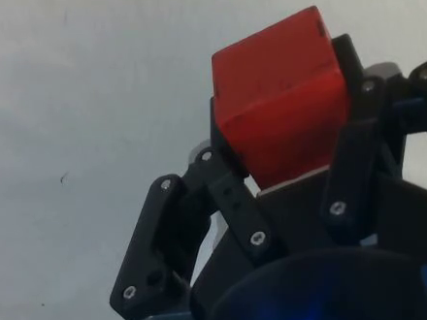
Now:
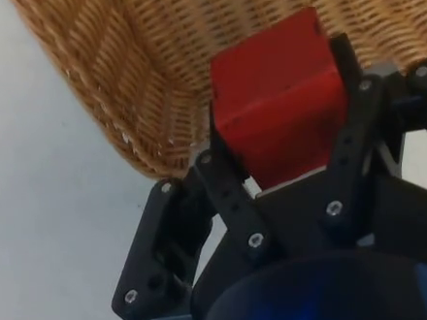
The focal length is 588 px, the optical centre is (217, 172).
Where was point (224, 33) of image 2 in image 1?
out of view
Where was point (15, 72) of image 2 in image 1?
out of view
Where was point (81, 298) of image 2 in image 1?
out of view
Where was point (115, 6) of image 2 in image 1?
out of view
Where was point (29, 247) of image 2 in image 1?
out of view
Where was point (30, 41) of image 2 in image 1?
out of view
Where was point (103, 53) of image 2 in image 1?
out of view
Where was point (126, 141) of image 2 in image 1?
out of view
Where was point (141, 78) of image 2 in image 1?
out of view
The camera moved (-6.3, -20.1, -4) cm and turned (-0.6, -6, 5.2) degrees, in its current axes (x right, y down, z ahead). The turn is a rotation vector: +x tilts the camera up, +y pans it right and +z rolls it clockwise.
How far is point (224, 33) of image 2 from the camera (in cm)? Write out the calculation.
In image 1: out of view, so can't triangulate
Depth: about 35.6 cm
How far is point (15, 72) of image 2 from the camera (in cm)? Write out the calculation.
In image 1: out of view, so can't triangulate
Depth: about 38.8 cm
